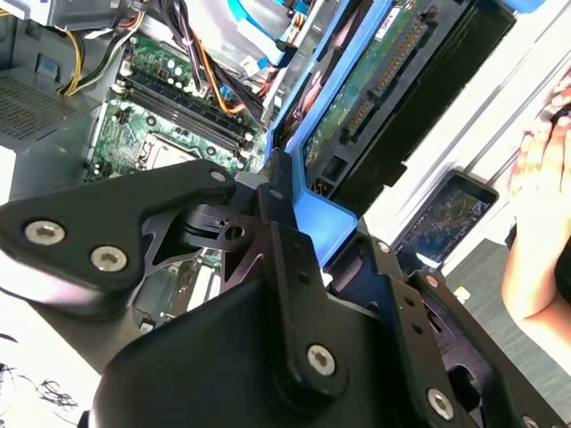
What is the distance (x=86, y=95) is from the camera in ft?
1.313

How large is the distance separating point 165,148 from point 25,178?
14.8 centimetres

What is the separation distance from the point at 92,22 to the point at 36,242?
28.0 centimetres

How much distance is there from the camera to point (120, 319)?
67 mm

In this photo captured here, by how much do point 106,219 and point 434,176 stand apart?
451 mm

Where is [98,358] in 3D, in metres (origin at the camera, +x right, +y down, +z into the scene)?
(-0.032, 0.025, 0.060)

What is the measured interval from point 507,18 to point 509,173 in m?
0.422

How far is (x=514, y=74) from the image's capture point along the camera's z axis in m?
0.392

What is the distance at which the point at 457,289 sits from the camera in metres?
1.680

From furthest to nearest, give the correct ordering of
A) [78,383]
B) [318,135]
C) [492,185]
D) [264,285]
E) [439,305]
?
1. [492,185]
2. [318,135]
3. [439,305]
4. [264,285]
5. [78,383]

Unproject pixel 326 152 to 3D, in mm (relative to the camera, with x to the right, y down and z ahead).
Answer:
(15, -21, 127)

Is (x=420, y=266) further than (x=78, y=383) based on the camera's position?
Yes

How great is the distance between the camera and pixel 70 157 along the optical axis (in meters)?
0.386

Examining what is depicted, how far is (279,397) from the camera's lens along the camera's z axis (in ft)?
0.200

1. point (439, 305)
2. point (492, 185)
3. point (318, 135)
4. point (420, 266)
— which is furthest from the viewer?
point (420, 266)

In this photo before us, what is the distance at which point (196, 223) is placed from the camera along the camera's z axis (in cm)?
10.5

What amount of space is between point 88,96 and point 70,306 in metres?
0.413

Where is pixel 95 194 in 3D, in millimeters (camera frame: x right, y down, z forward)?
(-42, -4, 78)

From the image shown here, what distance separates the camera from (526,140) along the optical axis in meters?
0.419

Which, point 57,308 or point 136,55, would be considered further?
point 136,55

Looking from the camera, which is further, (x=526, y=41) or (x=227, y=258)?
(x=526, y=41)

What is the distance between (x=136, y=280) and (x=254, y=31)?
17.2cm

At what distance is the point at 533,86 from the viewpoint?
39.7cm
